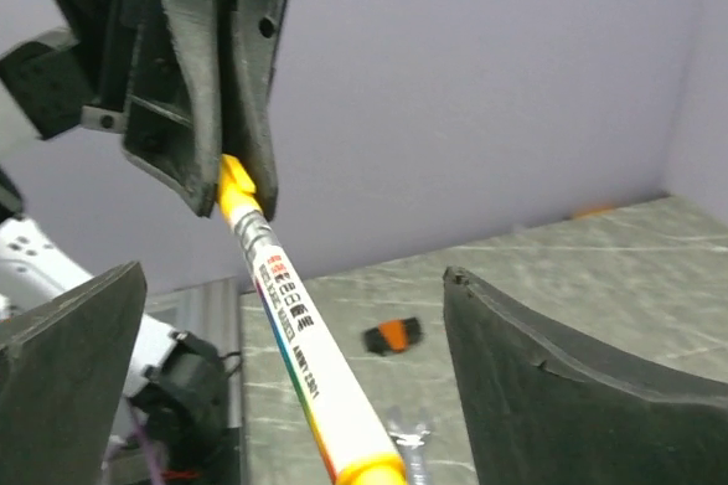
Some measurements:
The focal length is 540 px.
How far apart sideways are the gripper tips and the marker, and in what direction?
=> right by 13 millimetres
